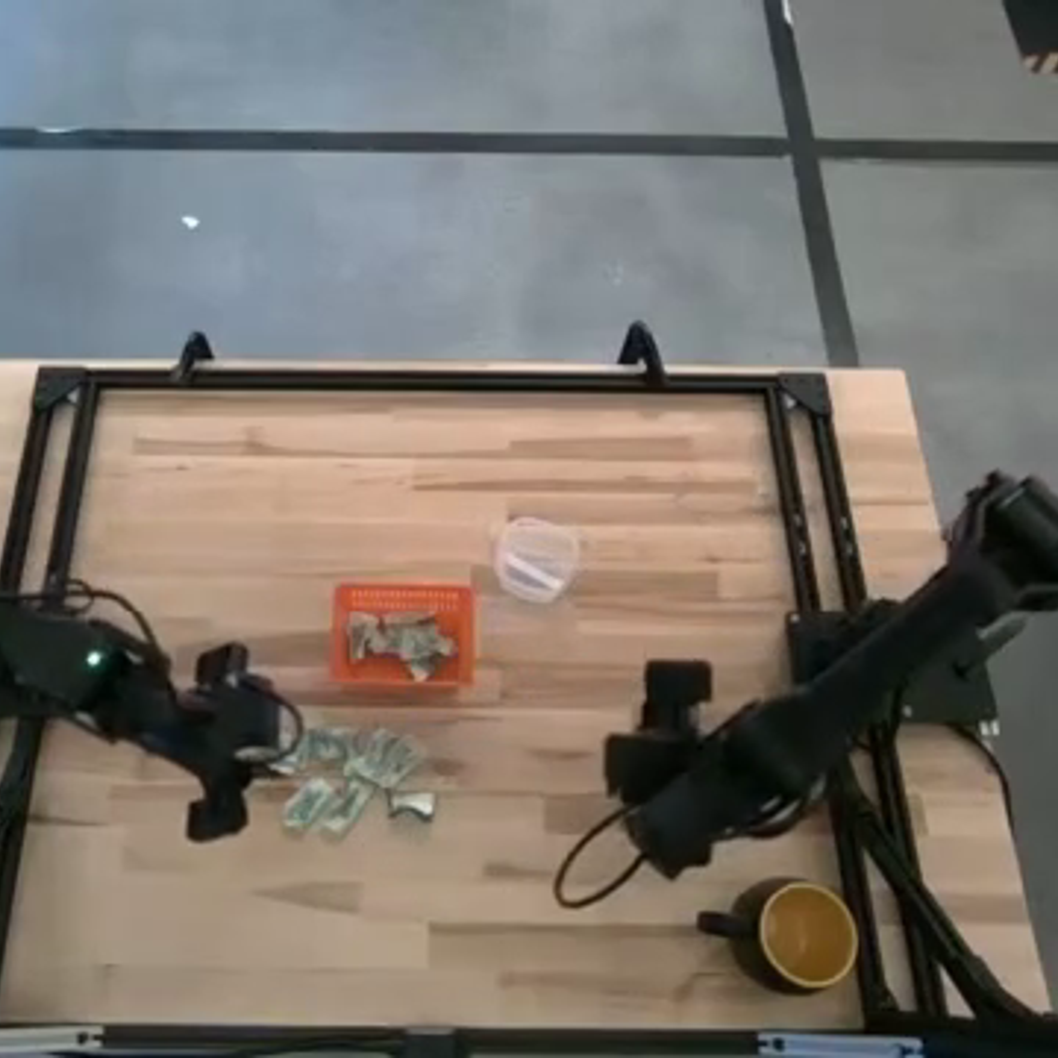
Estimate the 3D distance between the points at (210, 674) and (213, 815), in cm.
13.7
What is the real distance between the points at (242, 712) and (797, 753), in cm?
45.1
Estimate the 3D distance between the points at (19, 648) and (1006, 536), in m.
0.740
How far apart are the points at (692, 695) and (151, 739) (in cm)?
48.1
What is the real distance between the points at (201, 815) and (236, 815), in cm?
3.4
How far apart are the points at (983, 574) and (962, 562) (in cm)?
1.5
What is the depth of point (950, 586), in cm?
64.8
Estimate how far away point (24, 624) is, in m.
0.720
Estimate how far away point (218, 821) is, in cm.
80.7
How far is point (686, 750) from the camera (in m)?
0.807
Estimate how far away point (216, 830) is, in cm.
80.9
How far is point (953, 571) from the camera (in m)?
0.648
